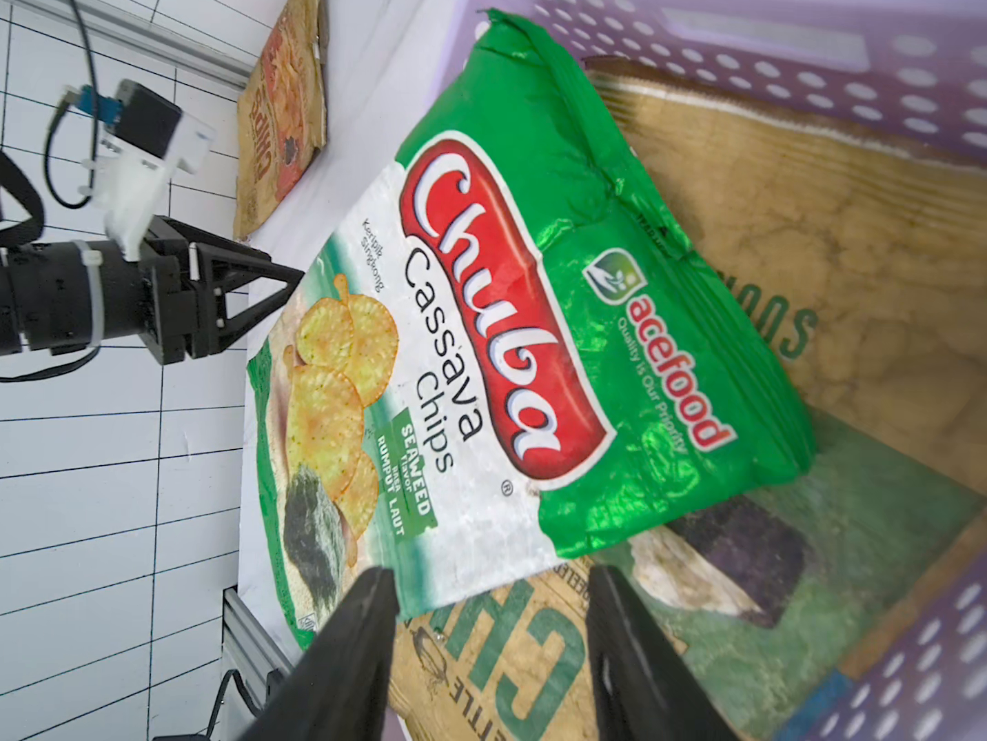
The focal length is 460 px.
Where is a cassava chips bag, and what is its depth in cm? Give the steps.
Pixel: (523, 386)
Opposite edges: (407, 139), (562, 559)
Size in the image = √((562 − 407)² + (559 − 139)²) = 448 px
Physical size ≈ 17.2 cm
Depth = focal length × physical size ÷ size in the image = 460 × 17.2 ÷ 448 = 17.7 cm
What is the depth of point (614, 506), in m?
0.141
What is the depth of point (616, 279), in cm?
14.2
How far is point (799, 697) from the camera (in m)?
0.127
